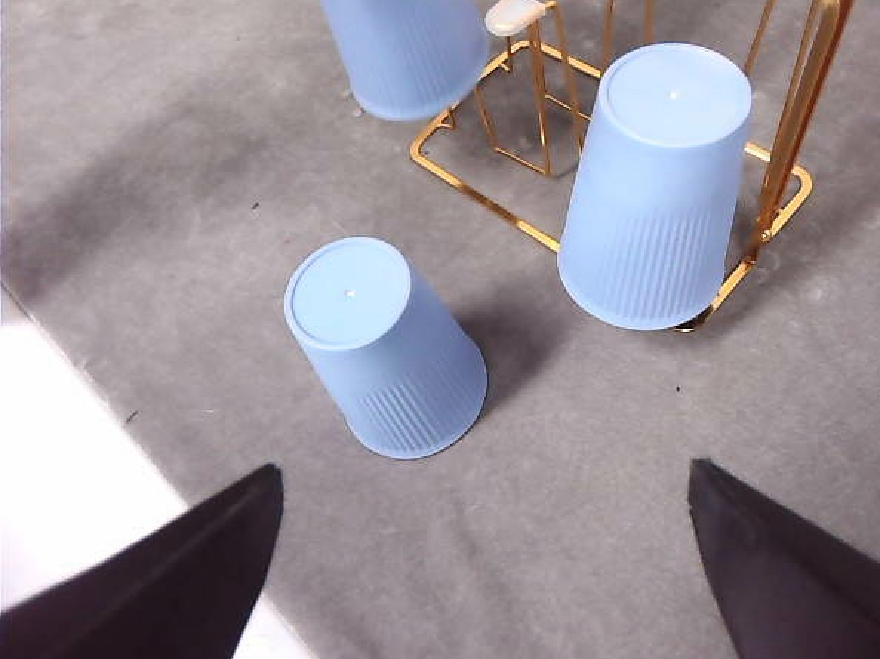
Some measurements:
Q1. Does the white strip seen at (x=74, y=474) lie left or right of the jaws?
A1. left

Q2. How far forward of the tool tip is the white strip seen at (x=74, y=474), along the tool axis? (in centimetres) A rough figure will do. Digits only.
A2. 22

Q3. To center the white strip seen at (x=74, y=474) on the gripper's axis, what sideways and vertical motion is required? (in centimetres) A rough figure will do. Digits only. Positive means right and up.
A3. (-24, -15)

